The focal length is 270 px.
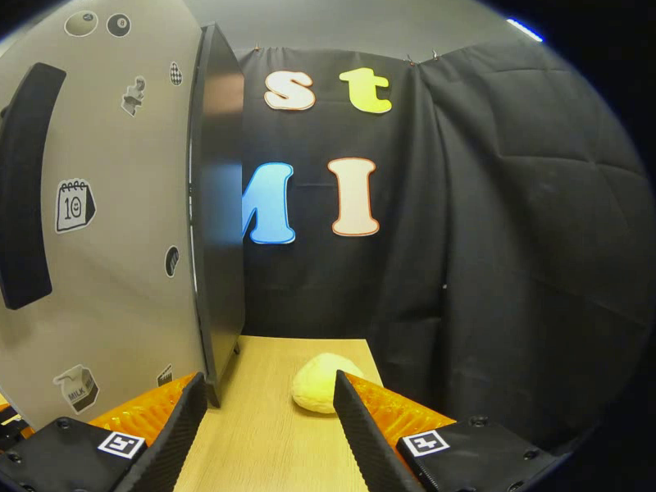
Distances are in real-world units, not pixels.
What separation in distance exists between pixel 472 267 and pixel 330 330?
552mm

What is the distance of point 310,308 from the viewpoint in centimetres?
89.2

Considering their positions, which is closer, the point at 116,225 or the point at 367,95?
the point at 116,225

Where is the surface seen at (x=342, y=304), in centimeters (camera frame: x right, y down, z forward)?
(5.5, 23.0, 90.0)

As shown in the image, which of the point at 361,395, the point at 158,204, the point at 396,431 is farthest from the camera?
the point at 158,204

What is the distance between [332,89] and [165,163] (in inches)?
33.16

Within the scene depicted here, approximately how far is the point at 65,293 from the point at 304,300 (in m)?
0.791

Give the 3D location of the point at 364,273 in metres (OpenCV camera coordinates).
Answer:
(0.127, 0.104, 0.891)

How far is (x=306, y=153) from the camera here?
33.29 inches

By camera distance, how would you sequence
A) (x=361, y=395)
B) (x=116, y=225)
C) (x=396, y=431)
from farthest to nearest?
(x=116, y=225), (x=361, y=395), (x=396, y=431)

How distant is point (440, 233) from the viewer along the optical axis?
0.828 metres

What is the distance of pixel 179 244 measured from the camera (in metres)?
0.314

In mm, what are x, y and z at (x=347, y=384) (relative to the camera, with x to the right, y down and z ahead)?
(14, 79, 118)

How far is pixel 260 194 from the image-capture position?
83.6 cm

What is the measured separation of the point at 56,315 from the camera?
11.1 cm

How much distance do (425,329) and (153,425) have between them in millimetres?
934

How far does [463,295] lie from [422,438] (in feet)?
2.606

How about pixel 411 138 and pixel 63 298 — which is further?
pixel 411 138

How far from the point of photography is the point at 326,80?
2.772 ft

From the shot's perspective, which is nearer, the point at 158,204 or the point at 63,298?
the point at 63,298

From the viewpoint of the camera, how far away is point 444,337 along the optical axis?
2.583 feet

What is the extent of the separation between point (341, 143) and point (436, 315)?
742mm

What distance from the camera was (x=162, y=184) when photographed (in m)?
0.263
